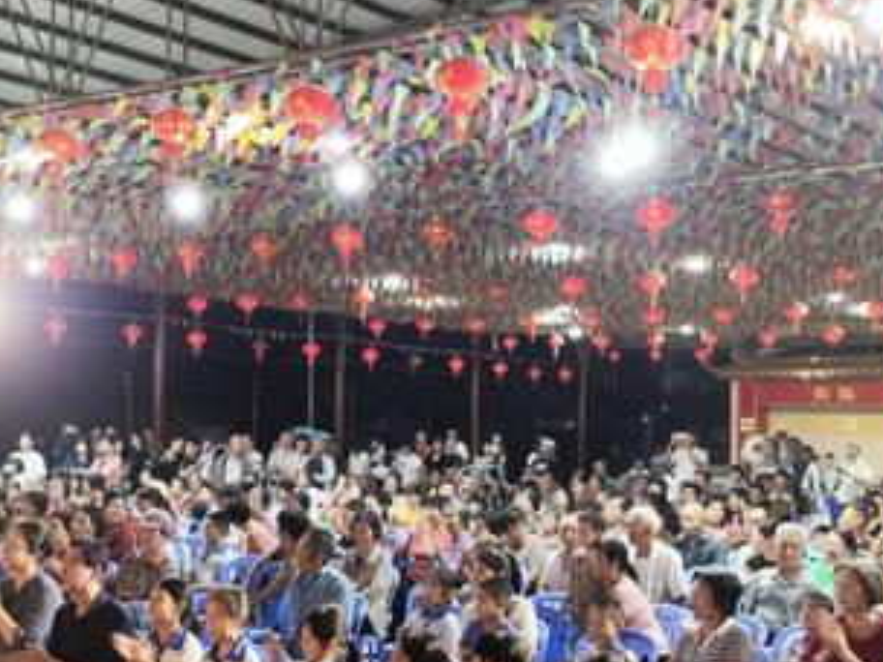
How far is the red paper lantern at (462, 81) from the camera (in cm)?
548.4
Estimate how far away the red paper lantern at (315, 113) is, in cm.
594.5
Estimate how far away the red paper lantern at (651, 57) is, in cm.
478.9
